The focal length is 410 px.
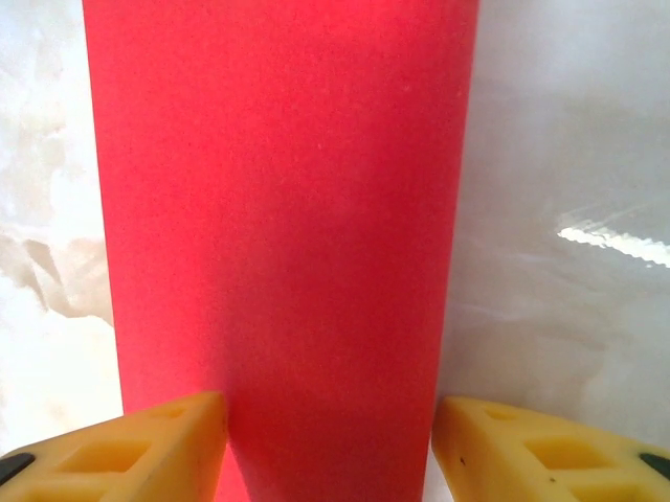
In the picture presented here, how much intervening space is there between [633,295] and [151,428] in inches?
3.52

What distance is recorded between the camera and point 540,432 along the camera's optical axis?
0.07 m

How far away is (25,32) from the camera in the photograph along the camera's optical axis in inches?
3.85

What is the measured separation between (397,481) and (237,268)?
0.185ft

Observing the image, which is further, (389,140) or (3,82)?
(3,82)

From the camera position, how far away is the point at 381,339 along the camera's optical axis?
78 millimetres

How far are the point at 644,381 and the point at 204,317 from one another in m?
0.09

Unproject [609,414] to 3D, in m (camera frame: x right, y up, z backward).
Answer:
(0.053, -0.031, -0.079)

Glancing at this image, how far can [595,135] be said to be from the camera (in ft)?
0.23

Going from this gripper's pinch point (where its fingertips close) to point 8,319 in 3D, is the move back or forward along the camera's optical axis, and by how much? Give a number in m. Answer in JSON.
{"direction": "forward", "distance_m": 0.030}

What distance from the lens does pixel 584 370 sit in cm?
7.8

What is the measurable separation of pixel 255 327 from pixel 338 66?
0.05m

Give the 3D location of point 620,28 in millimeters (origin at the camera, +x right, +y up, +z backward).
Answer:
(46, 36, -65)

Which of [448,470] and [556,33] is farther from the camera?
[448,470]

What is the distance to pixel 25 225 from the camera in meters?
0.11

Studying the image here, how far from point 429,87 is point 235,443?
0.09 metres

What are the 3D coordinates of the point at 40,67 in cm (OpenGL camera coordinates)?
(-7.2, 4.6, -9.9)

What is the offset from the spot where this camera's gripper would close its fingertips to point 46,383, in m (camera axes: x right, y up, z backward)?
(-0.089, -0.004, -0.032)

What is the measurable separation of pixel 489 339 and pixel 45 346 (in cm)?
12.4

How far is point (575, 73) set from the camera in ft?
0.22

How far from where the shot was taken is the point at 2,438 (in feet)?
0.45

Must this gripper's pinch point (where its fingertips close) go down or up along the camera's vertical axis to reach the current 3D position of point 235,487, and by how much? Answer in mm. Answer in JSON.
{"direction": "down", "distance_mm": 20}

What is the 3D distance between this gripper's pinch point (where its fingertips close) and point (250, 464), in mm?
24

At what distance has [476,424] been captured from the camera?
7.5 cm
